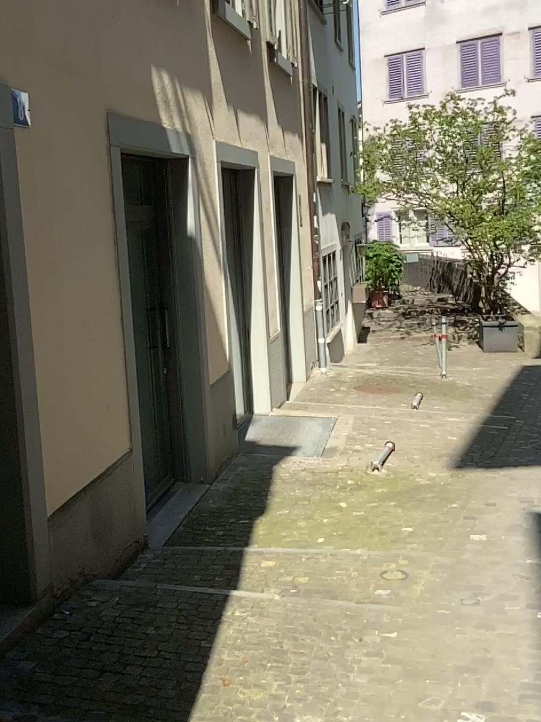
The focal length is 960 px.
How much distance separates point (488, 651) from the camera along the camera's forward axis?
13.1 feet

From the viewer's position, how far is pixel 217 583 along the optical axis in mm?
4832

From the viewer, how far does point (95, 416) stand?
4976 millimetres

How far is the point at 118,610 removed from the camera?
173 inches

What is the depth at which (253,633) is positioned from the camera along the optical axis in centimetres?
416

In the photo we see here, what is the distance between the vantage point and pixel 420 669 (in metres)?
3.80

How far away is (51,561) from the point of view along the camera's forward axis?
169 inches

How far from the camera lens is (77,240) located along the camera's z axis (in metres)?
4.83
